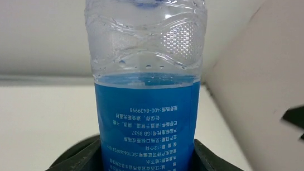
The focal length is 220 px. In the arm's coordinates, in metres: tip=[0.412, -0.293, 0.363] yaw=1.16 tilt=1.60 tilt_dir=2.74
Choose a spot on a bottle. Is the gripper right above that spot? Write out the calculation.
Bottle: at (147, 139)
Going straight down, the gripper lands at: (148, 144)
Offset right in the picture ~ -0.016 m
Offset up in the picture ~ -0.026 m, after correcting for the viewing angle (in raw pixels, the point is above the landing spot)
Picture right, in the arm's axes = (cos(yaw), sin(yaw)) = (cos(1.16), sin(1.16)) = (0.399, 0.917)
Picture up, in the arm's axes = (-sin(yaw), cos(yaw)) = (-0.917, 0.399)
Move = offset right * picture right + offset up * picture up = -0.016 * (0.399, 0.917) + (-0.026) * (-0.917, 0.399) = (0.017, -0.025) m
New position = tip + move = (0.412, -0.293) + (0.017, -0.025) = (0.429, -0.318) m
Distance to move = sqrt(0.017**2 + (-0.025)**2) = 0.030 m
Lined up (within 0.02 m)? 0.030 >= 0.02, so no
